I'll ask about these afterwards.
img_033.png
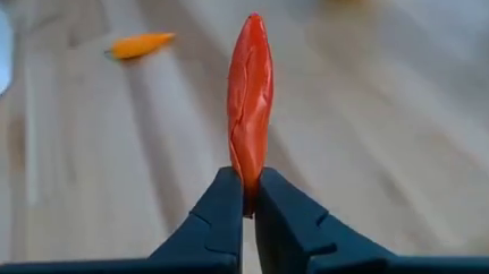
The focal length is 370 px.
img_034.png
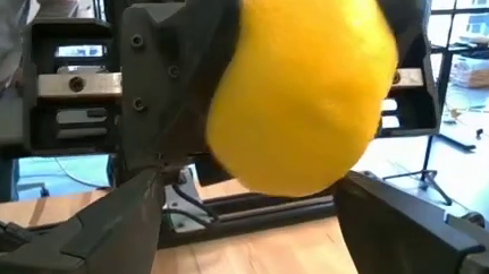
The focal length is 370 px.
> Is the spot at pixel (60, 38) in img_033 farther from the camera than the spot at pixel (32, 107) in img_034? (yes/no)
Yes
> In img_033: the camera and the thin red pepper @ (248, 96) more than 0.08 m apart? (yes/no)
Yes
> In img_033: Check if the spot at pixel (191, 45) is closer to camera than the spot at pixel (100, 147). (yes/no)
No
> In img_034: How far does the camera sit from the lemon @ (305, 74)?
~0.081 m
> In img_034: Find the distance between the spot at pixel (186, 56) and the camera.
~0.104 m
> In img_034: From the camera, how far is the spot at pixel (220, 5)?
~0.086 m
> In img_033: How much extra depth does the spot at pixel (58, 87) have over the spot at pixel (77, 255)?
~0.089 m
